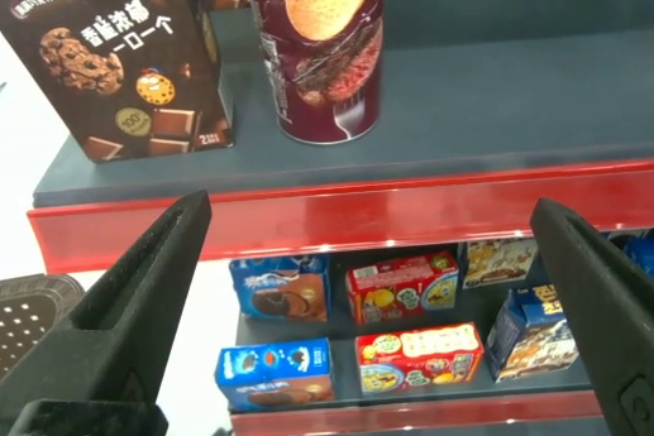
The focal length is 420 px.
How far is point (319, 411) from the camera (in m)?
0.55
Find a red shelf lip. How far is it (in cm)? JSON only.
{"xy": [555, 405], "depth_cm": 55.6}
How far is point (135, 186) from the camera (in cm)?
23.9
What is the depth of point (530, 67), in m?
0.29
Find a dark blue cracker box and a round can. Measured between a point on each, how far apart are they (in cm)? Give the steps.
Dark blue cracker box: pixel (280, 283), depth ~ 59.7 cm
Round can: pixel (319, 33), depth ~ 20.2 cm
Difference across the image ~ 18.8 cm
Depth difference = 59.7 - 20.2 = 39.5 cm
Distance = sqrt(difference across the image**2 + depth difference**2) = sqrt(18.8**2 + 39.5**2) = 43.7 cm
